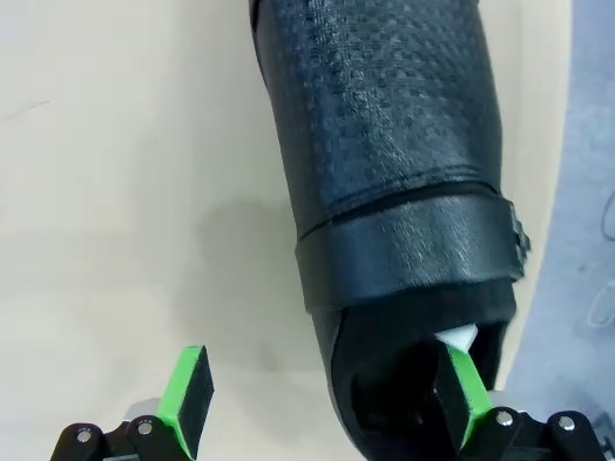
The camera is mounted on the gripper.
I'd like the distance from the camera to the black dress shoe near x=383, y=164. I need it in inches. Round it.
4 inches
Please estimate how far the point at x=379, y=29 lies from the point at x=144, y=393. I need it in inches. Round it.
10 inches
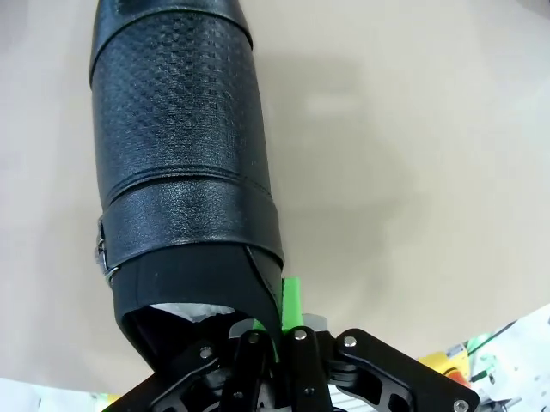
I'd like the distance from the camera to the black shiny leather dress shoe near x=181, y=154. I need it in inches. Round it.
4 inches
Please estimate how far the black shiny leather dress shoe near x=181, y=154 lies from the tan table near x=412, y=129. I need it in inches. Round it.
6 inches
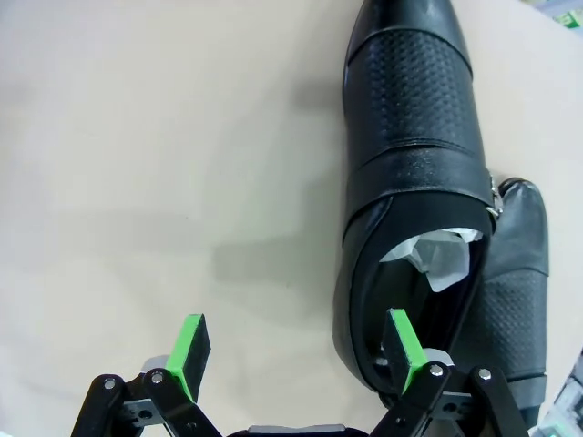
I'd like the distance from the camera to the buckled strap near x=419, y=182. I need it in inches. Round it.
5 inches
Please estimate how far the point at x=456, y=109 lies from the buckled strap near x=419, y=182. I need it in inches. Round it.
2 inches
